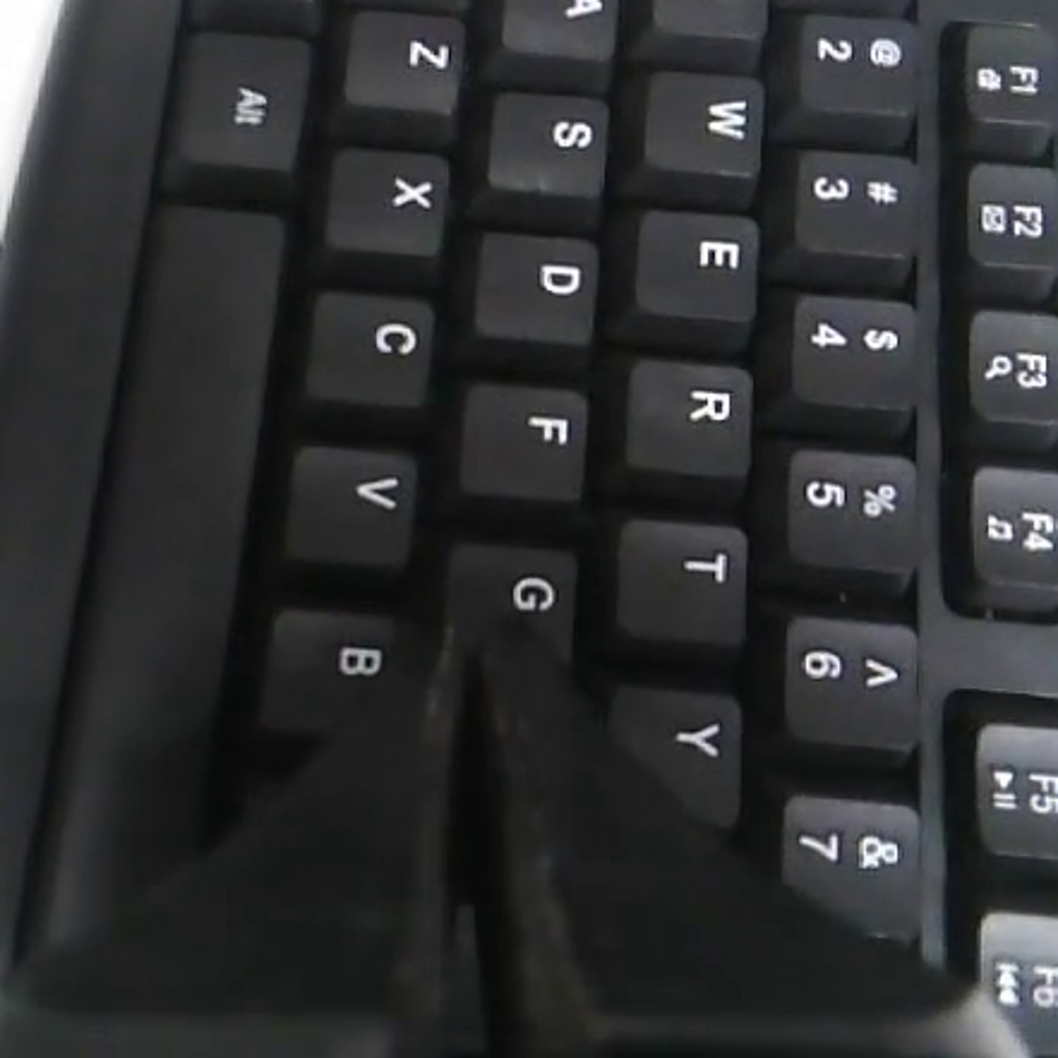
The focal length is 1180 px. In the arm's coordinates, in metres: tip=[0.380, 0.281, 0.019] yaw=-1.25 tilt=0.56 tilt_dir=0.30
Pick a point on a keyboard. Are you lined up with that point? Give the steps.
Keyboard: at (644, 279)
Going straight down, the gripper lands at: (465, 761)
Gap right in the image ~ 0.021 m
Gap up in the image ~ 0.056 m
Image right, in the arm's axes = (cos(yaw), sin(yaw)) = (cos(-1.25), sin(-1.25)) = (0.315, -0.949)
Image up, in the arm's axes = (-sin(yaw), cos(yaw)) = (0.949, 0.315)
Move = gap right * image right + gap up * image up = 0.021 * (0.315, -0.949) + 0.056 * (0.949, 0.315) = (0.060, -0.002) m
Target = tip + move = (0.380, 0.281) + (0.060, -0.002) = (0.440, 0.279) m
Distance to move = sqrt(0.060**2 + (-0.002)**2) = 0.060 m
Lined up (within 0.02 m)? 0.060 >= 0.02, so no
